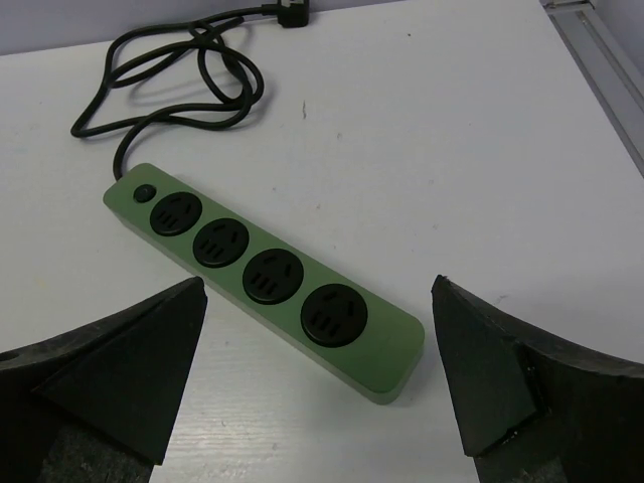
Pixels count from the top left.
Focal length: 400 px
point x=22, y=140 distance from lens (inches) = 15
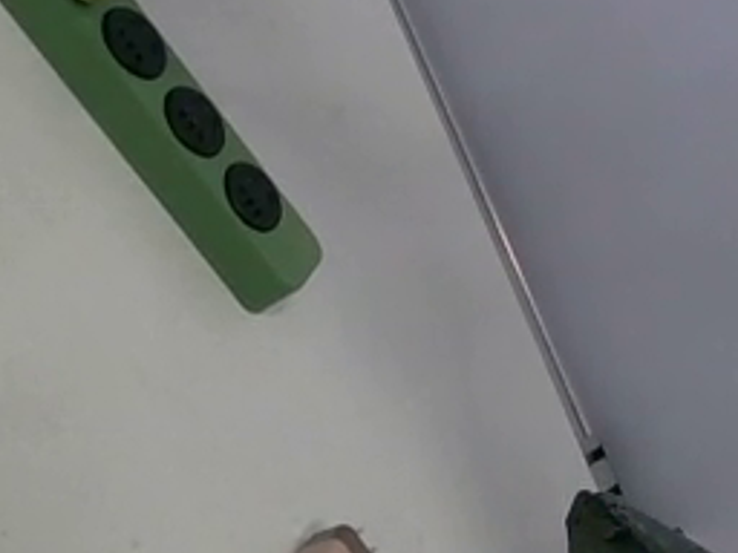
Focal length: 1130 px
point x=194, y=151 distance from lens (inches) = 21
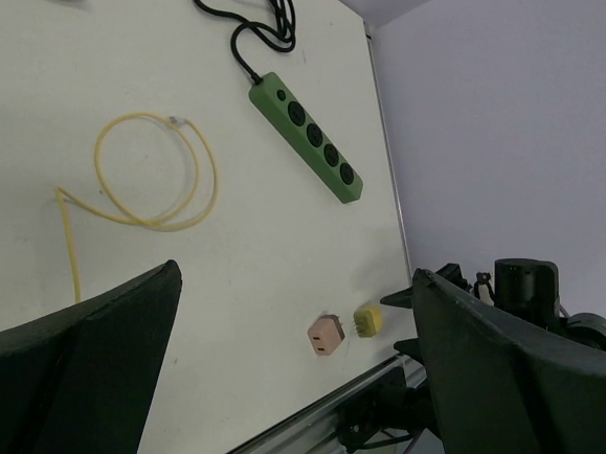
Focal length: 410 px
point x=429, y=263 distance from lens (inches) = 35
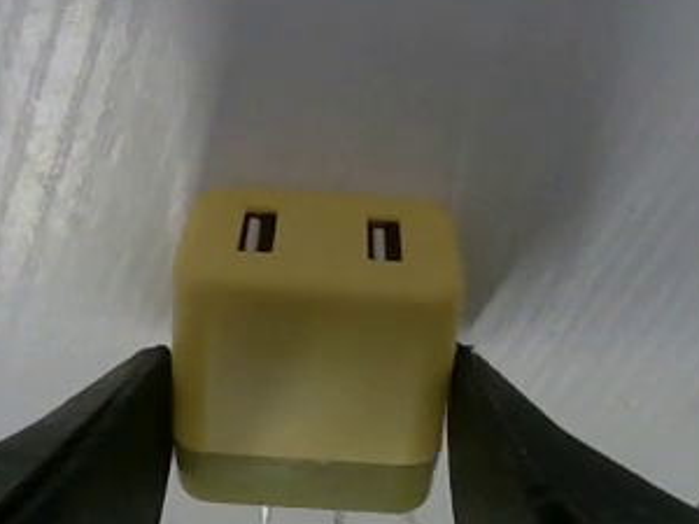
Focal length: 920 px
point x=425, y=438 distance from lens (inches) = 5
